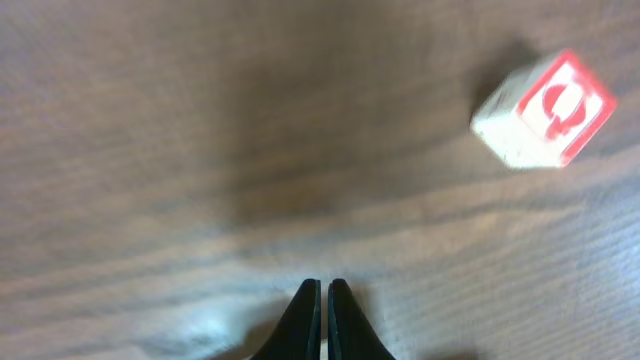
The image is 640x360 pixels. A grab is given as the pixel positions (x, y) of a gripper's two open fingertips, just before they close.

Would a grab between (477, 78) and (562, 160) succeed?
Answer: Yes

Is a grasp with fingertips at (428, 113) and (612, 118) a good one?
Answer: Yes

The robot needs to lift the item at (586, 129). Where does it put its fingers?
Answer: [[467, 52], [575, 179]]

